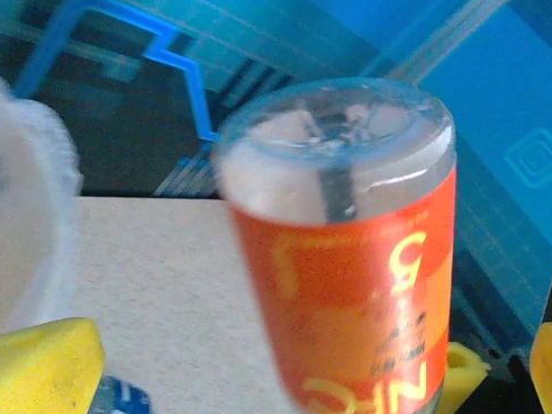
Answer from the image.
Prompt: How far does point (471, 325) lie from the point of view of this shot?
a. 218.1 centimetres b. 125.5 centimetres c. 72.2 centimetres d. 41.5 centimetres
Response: c

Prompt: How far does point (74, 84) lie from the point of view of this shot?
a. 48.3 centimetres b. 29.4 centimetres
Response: a

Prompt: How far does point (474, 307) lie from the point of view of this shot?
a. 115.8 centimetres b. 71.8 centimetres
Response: b

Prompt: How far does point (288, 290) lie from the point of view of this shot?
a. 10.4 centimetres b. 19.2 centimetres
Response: a

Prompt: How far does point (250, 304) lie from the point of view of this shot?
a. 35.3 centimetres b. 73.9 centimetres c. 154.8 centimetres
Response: b

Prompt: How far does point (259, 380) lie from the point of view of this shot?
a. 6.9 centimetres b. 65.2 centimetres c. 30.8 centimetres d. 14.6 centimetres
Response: b

